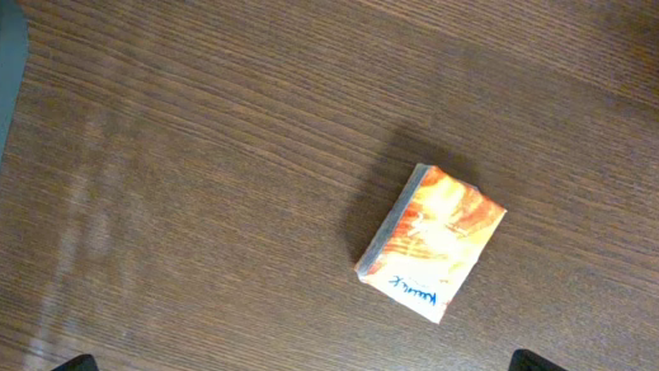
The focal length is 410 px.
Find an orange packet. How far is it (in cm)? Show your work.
Location: (437, 229)
Edge pixels: (394, 299), (464, 183)
Size in pixels = sqrt((464 - 394)^2 + (299 - 183)^2) = 135 px
Physical size: about 7.3 cm
Distance from the camera = focal length * physical size / size in pixels = 410 * 7.3 / 135 = 22.2 cm
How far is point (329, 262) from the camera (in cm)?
25.5
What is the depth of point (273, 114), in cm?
24.6
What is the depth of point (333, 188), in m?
0.250
